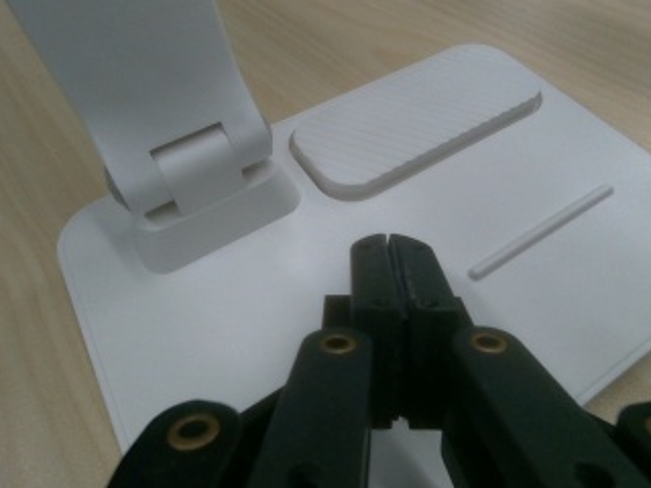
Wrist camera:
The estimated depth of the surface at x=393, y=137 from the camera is 0.142 meters.
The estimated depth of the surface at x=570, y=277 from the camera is 0.115 meters.
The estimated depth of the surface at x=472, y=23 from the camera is 0.217 meters.
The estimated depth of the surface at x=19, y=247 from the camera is 0.154 meters.
